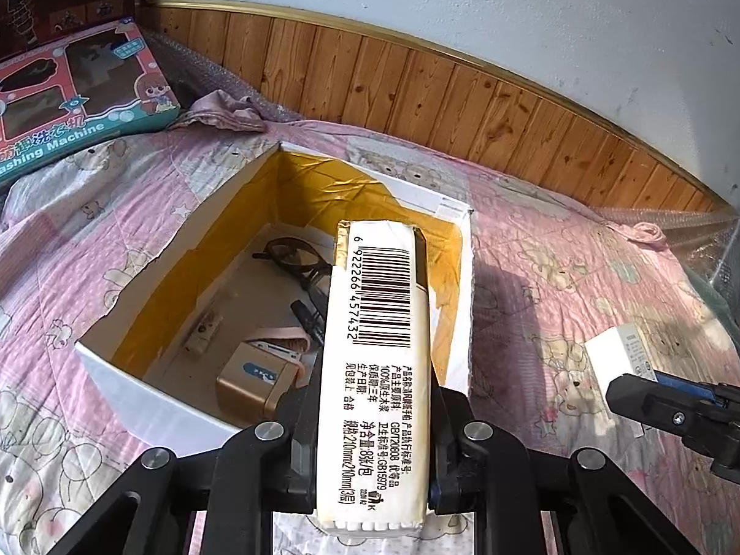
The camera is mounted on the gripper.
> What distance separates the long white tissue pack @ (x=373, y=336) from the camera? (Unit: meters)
The depth is 0.083 meters.
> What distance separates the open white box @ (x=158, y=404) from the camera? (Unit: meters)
The depth is 0.167 meters.
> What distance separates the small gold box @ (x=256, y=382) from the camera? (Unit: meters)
The depth is 0.260 meters.
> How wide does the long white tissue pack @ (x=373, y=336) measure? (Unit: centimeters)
Around 2.4 centimeters, I'd say.
